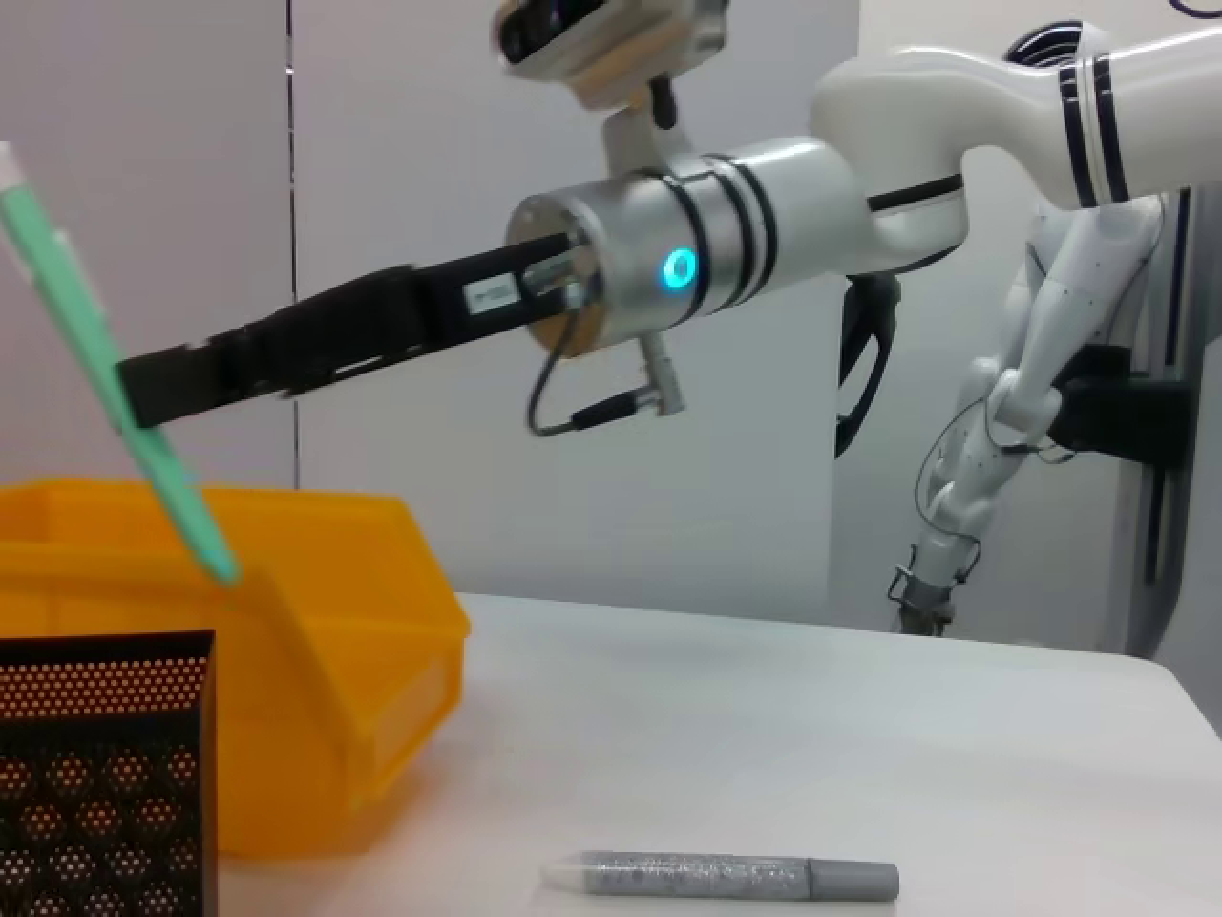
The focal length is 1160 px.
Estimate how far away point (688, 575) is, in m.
0.852
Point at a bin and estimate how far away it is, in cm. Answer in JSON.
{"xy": [308, 648], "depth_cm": 41.8}
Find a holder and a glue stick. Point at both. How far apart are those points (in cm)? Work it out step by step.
Holder: at (96, 767), depth ≈ 30.1 cm
Glue stick: at (726, 879), depth ≈ 42.0 cm
Offset across the image ≈ 18.8 cm
Depth offset = 42.0 - 30.1 = 11.9 cm
Distance = √(offset across the image² + depth offset²) = √(18.8² + 11.9²) = 22.2 cm
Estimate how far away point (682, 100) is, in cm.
80.5
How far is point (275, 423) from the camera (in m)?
0.873
